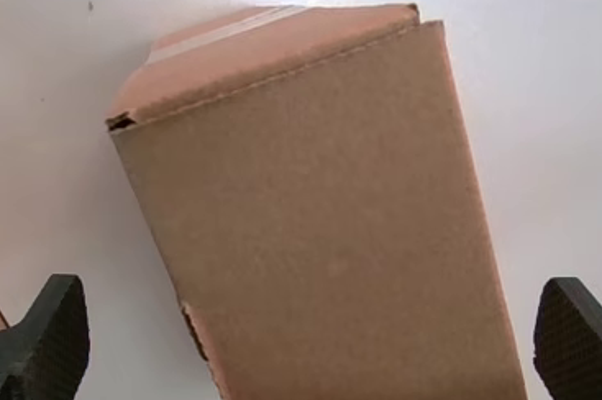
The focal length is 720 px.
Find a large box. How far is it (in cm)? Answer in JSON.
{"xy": [291, 135], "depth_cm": 10.6}
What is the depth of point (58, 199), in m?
0.361
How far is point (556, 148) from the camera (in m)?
0.385
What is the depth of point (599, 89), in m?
0.375
